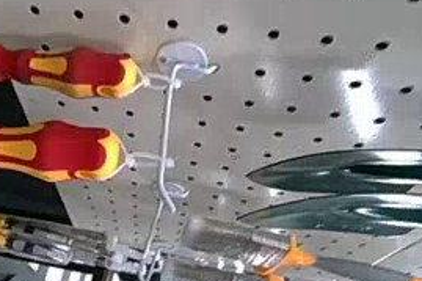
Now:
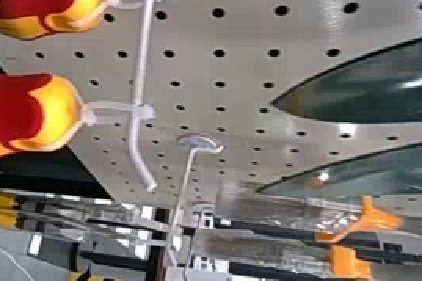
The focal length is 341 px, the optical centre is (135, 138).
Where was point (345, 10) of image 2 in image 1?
[288, 109]
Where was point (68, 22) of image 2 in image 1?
[113, 93]
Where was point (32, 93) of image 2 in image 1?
[99, 141]
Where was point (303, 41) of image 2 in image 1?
[260, 124]
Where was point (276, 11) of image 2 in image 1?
[246, 103]
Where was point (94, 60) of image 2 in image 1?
[107, 114]
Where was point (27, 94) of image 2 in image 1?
[96, 141]
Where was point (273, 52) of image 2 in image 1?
[239, 128]
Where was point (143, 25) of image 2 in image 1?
[167, 104]
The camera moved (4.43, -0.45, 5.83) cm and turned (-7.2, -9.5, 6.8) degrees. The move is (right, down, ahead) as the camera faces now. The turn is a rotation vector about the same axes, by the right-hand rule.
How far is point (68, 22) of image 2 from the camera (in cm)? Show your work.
Same point in image 1: (113, 93)
Lens distortion: small
Without the rotation = (113, 93) rotated by (7.2, 9.5, -6.8) degrees = (162, 48)
Disparity in x = 162 - 68 = 94 px
Pixels from centre = 162 - 135 = 27 px
Depth = (focal length × move right - pixels from centre × move ahead) / disparity = (341 × 4.43 - 27 × 5.83) / 94 = (1510.63 - 157.41) / 94 = 1353.22 / 94 = 14.4 cm
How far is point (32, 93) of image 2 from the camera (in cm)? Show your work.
Same point in image 1: (99, 141)
Lens distortion: small
Without the rotation = (99, 141) rotated by (7.2, 9.5, -6.8) degrees = (154, 99)
Disparity in x = 154 - 32 = 122 px
Pixels from centre = 154 - 135 = 19 px
Depth = (focal length × move right - pixels from centre × move ahead) / disparity = (341 × 4.43 - 19 × 5.83) / 122 = (1510.63 - 110.77) / 122 = 1399.86 / 122 = 11.5 cm
